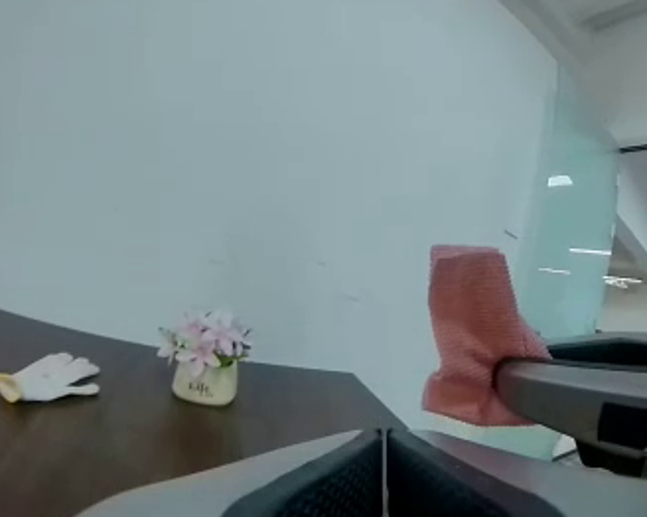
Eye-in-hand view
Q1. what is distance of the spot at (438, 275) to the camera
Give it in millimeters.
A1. 129 mm

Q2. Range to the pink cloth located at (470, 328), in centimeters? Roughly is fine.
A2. 12 cm

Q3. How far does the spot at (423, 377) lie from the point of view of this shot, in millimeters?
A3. 1031 mm

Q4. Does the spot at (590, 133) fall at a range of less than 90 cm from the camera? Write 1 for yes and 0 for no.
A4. 0

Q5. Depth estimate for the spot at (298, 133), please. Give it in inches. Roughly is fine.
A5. 35 in

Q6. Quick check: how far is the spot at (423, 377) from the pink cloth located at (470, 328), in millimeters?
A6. 1045 mm

